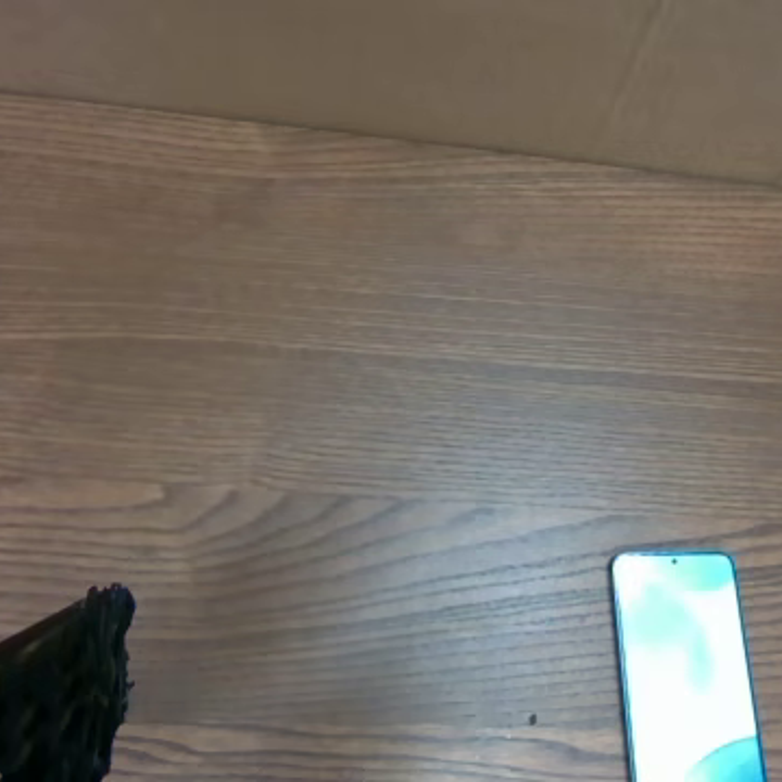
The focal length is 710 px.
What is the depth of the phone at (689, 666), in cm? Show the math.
Actual size: about 7.4 cm
Edge pixels: (622, 674), (748, 661)
Size in pixels = sqrt((748 - 622)^2 + (674 - 661)^2) = 127 px
Distance = focal length * actual size / size in pixels = 710 * 7.4 / 127 = 41.4 cm
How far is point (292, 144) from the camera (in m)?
0.482
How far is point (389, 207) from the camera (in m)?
0.477
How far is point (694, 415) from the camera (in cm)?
45.7
